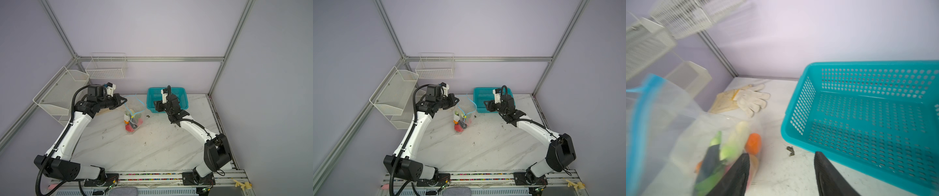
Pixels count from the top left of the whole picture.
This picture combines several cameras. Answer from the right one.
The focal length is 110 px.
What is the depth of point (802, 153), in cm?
32.1
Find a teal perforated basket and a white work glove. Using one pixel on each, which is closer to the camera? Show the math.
Teal perforated basket: pixel (863, 110), depth ≈ 33.0 cm
White work glove: pixel (751, 100), depth ≈ 52.6 cm
Comparison: 33.0 < 52.6
Answer: teal perforated basket
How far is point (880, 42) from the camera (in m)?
0.292
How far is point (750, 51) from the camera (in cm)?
54.5
